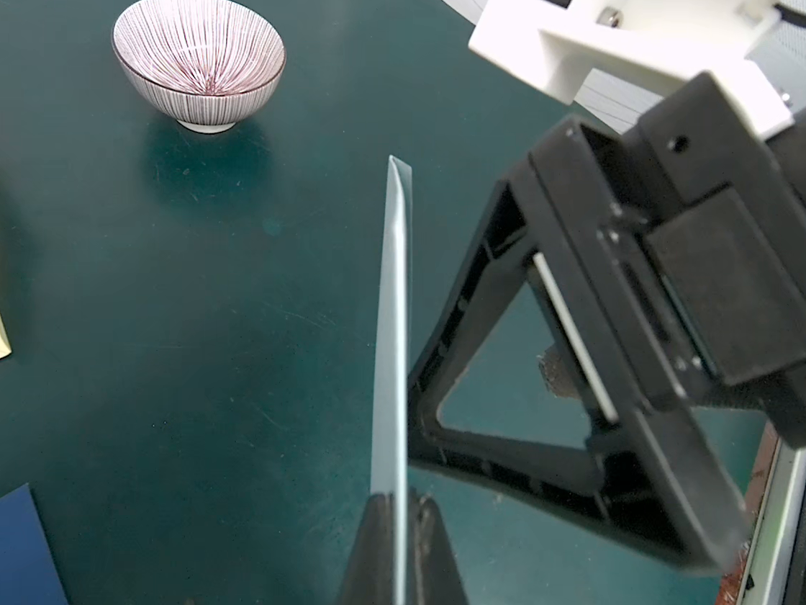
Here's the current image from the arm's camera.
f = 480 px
> Suppose another picture is butted against this photo's right edge. Is the bowl at (198, 49) nearer that shared border than the opposite edge?
No
> Where should a robot be, right or left of the bowl at (198, 49), to pull it away from the side edge of the picture it's nearest?
Right
